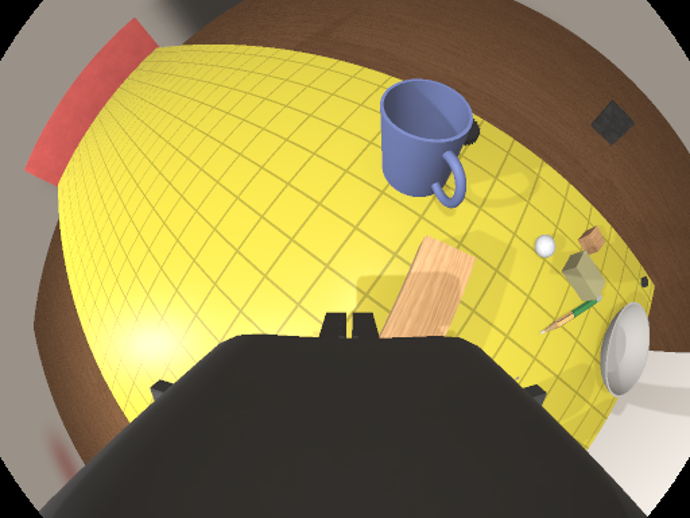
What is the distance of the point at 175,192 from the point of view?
32.2 cm

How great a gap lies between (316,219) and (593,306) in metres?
0.379

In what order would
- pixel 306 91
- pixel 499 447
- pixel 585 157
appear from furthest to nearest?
pixel 585 157, pixel 306 91, pixel 499 447

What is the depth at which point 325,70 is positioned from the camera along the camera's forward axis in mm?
328

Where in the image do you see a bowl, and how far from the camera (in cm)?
(607, 343), 16.2 cm

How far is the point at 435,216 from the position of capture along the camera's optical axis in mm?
256

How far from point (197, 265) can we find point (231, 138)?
0.655 ft

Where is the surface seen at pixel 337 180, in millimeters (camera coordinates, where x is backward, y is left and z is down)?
(-281, 9, -93)

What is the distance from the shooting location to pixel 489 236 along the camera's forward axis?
0.242m

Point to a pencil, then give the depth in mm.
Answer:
(572,314), 198 mm

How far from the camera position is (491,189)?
252mm

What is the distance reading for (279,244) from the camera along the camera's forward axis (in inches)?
10.84

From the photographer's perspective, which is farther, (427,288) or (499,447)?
(427,288)

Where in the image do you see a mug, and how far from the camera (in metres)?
[422, 157], 0.188 metres

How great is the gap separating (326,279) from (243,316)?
108mm

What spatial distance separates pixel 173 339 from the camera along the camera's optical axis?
27.4 cm

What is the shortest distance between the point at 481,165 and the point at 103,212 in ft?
2.390

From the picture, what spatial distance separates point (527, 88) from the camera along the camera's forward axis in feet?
3.852

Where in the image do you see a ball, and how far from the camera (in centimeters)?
[545,246], 20.8 centimeters

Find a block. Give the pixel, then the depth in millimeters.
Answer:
[430, 292], 200 millimeters

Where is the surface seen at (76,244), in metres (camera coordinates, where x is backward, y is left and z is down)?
(-0.374, 0.713, -0.038)
